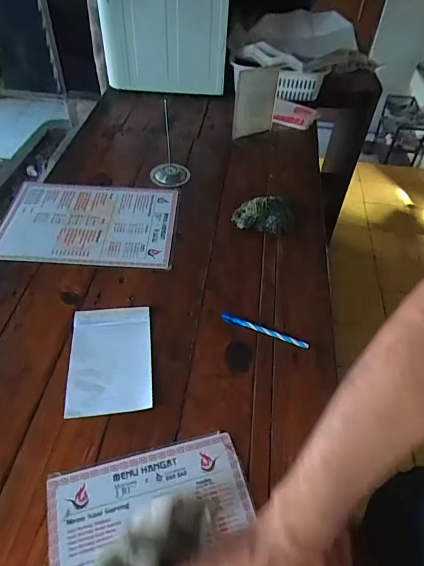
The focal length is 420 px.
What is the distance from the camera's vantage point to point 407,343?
0.338m

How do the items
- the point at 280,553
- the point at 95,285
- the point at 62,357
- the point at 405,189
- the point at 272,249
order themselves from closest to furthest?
the point at 280,553 < the point at 62,357 < the point at 95,285 < the point at 272,249 < the point at 405,189

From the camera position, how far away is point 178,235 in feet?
2.372

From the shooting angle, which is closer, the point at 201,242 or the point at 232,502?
the point at 232,502

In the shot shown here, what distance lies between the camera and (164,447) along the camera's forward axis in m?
0.478

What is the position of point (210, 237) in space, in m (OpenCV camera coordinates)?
(-0.003, -0.080, 0.739)

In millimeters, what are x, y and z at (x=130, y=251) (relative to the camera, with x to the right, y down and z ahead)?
(-138, -53, 704)

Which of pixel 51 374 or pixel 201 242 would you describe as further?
pixel 201 242

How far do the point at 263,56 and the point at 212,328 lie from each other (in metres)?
0.698

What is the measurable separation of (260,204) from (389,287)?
149.4cm

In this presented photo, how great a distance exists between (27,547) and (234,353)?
1.035 feet

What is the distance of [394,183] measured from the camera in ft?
8.004

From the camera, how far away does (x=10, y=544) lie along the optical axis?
411 mm

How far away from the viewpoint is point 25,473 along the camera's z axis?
456 millimetres

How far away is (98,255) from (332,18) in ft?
2.908

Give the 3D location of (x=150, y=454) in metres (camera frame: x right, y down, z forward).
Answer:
(-0.070, 0.194, 0.472)

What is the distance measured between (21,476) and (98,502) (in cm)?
9.1

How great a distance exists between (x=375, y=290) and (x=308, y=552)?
1807mm

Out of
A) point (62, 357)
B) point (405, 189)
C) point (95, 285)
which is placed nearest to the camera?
point (62, 357)

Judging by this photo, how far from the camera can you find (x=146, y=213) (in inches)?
29.89

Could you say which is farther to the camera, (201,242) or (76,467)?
(201,242)

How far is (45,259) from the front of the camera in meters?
0.676

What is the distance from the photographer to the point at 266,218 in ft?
2.421
